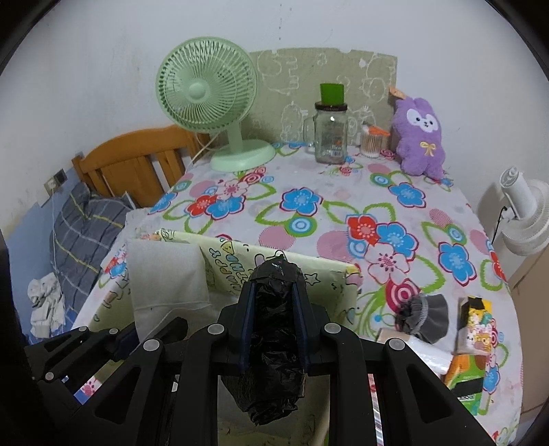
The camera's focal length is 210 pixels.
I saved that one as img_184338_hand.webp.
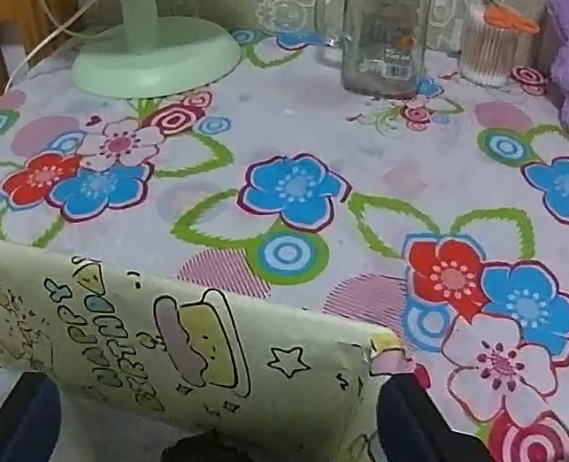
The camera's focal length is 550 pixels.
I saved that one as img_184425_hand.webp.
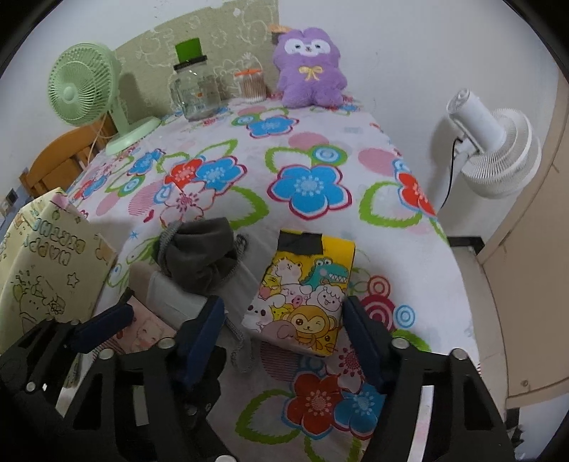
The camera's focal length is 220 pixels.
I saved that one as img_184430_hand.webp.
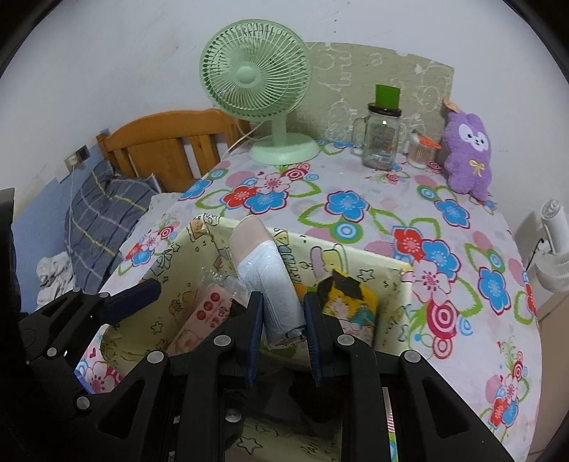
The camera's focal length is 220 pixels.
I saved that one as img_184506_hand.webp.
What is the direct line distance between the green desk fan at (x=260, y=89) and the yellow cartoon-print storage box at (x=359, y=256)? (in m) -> 0.332
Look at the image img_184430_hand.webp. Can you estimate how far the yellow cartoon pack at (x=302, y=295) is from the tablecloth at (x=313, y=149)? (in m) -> 0.201
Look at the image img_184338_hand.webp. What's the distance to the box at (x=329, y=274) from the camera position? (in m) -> 0.152
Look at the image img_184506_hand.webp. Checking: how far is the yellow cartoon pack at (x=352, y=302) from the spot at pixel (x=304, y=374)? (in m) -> 0.071
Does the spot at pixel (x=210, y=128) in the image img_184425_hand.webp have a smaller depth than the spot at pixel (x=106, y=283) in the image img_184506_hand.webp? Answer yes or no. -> No.
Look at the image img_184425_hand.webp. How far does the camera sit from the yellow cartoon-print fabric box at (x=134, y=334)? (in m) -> 0.188
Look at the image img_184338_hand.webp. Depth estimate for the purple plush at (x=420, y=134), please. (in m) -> 0.356
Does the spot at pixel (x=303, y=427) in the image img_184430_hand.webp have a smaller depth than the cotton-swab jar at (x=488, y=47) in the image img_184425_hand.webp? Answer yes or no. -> Yes.
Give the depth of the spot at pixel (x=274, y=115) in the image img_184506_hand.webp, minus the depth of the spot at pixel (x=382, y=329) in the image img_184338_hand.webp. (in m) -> 0.187
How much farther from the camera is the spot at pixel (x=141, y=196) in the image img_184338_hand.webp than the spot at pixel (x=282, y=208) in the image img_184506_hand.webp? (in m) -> 0.480
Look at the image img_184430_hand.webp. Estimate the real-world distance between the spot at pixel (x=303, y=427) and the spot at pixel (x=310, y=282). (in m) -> 0.088
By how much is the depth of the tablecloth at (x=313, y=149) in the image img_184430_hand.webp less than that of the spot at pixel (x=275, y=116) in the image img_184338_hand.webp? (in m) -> 0.283
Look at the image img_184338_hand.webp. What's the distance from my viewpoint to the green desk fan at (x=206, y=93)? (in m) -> 0.311
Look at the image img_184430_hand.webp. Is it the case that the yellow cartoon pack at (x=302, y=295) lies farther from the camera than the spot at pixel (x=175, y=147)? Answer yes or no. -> No.
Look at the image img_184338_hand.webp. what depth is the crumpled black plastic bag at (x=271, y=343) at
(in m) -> 0.103
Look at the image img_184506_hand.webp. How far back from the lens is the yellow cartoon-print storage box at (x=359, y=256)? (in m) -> 0.155
